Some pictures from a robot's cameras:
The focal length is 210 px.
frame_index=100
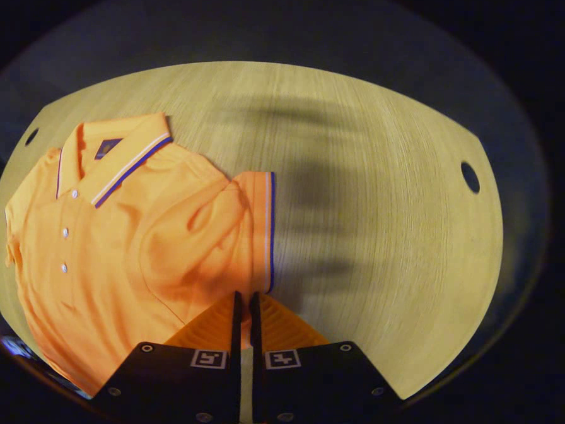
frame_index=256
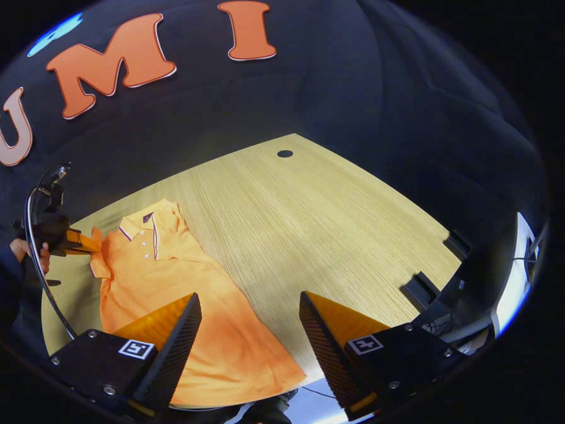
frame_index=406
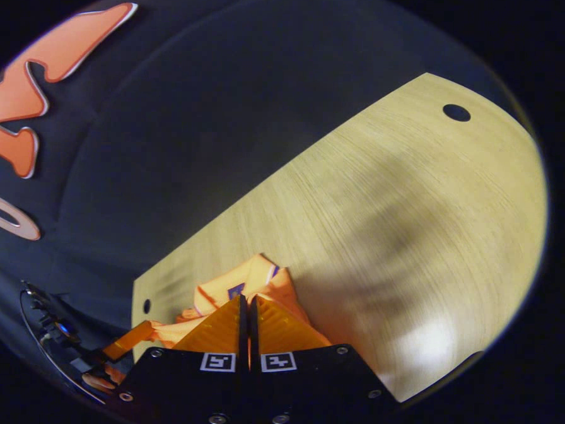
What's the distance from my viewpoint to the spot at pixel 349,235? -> 22.5cm
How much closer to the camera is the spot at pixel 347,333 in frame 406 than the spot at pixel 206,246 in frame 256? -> 21.3cm
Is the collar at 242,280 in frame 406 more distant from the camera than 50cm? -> No
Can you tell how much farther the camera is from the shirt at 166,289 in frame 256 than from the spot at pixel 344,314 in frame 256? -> 18.9cm
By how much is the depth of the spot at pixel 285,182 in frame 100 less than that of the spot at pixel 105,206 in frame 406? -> 9.6cm
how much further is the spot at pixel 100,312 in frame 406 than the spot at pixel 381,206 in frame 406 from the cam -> 20.2cm
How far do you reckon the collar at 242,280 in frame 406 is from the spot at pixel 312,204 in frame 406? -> 16.3cm
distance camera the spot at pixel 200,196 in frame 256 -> 51.0cm
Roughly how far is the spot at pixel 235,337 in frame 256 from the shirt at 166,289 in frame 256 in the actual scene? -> 16.1cm
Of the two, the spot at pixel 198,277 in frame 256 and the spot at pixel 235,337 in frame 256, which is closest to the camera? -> The spot at pixel 235,337 in frame 256
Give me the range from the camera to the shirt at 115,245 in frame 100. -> 12.5cm
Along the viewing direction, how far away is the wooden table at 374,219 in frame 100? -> 17.1cm
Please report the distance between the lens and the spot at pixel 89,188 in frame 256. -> 44.2cm
